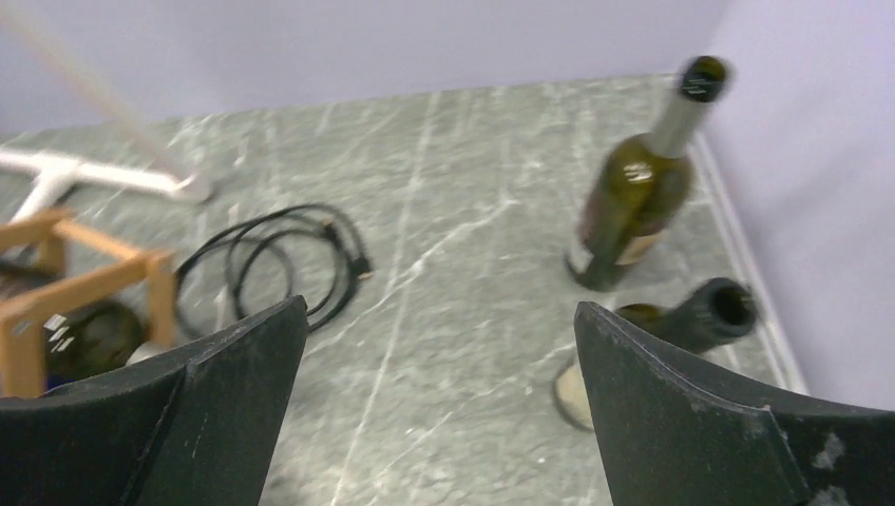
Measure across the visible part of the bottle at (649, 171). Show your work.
Actual size ~ 6.6 cm
Endpoints: (615, 148), (686, 197)
Size in pixels = sqrt((686 - 615)**2 + (197 - 148)**2) = 86 px
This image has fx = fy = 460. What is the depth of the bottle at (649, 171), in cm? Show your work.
Distance = focal length * actual size / size in pixels = 460 * 6.6 / 86 = 35.3 cm
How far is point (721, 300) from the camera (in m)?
0.214
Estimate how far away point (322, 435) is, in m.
0.464
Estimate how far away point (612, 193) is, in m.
0.371
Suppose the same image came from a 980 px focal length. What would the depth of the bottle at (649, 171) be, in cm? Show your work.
Distance = focal length * actual size / size in pixels = 980 * 6.6 / 86 = 75.2 cm
